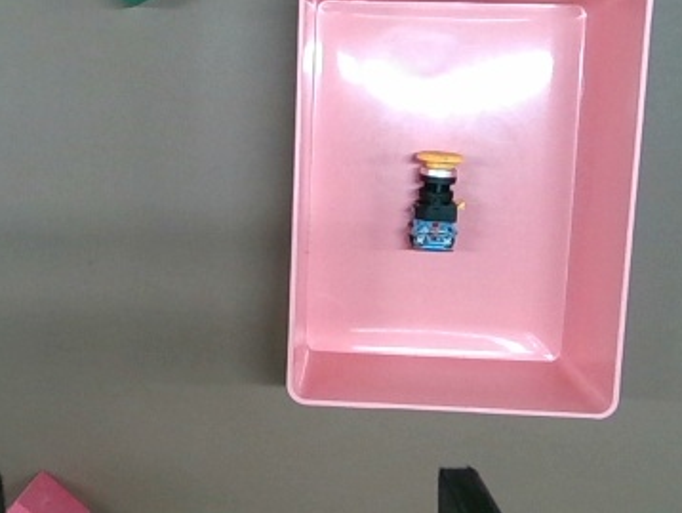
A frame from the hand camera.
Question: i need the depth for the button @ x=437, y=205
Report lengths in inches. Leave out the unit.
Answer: 23.8

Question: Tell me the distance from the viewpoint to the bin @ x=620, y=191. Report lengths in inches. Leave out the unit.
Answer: 22.1

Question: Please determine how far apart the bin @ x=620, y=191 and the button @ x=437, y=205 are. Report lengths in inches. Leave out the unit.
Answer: 5.3

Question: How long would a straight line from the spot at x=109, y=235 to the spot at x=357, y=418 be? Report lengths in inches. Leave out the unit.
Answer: 10.7

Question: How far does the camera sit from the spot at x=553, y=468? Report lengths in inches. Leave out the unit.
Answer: 26.5

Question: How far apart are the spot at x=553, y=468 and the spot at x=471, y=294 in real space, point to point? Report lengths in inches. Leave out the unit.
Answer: 6.7

